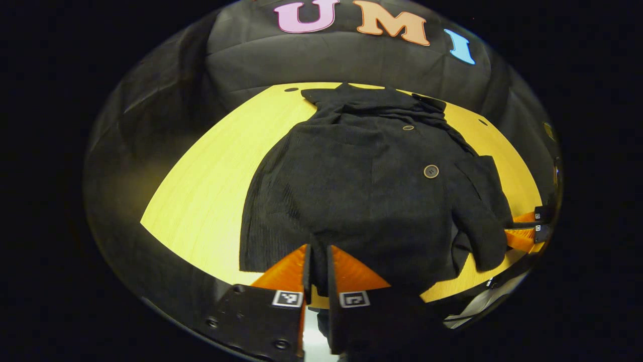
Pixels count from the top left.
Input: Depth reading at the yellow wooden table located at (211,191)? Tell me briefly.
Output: In camera coordinates, the yellow wooden table located at (211,191) has a depth of 18.3 centimeters.
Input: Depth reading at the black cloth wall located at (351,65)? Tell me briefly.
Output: In camera coordinates, the black cloth wall located at (351,65) has a depth of 49.7 centimeters.
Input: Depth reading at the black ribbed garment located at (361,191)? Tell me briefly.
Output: In camera coordinates, the black ribbed garment located at (361,191) has a depth of 16.4 centimeters.
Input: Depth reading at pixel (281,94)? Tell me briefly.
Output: In camera coordinates, pixel (281,94) has a depth of 44.1 centimeters.
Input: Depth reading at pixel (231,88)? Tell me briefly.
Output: In camera coordinates, pixel (231,88) has a depth of 59.5 centimeters.
